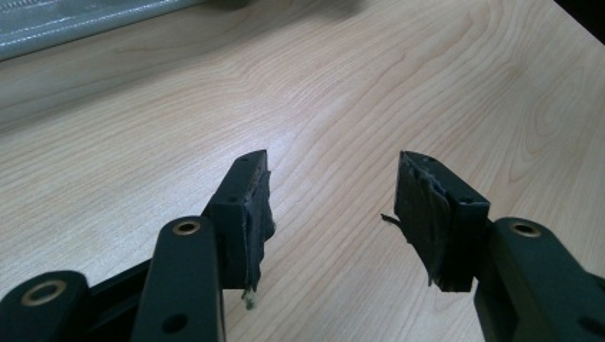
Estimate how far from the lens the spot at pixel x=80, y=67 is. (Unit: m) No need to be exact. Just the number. 0.16
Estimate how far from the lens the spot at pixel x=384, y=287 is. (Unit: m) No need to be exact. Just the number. 0.16
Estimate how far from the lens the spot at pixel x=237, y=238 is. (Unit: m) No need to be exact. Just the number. 0.07
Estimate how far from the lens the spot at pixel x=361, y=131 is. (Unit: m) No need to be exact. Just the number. 0.21
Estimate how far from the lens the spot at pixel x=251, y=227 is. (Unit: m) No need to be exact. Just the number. 0.08
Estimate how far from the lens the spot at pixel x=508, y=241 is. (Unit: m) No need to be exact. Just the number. 0.06
